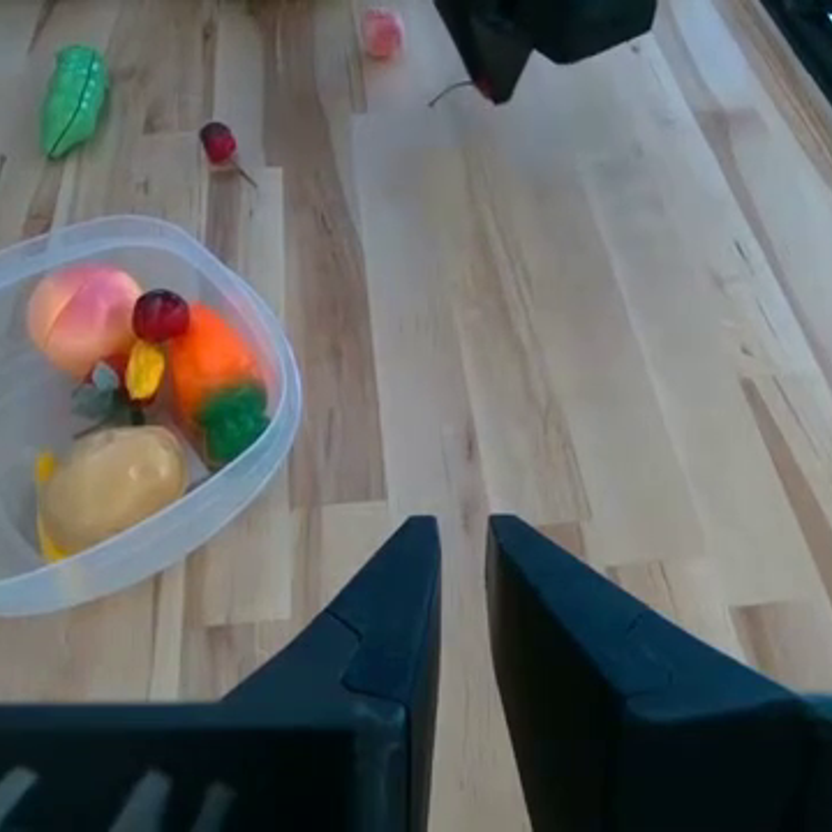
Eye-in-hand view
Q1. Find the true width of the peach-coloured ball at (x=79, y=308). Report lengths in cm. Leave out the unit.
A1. 4.5

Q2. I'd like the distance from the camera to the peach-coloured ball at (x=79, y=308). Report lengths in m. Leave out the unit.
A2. 0.332

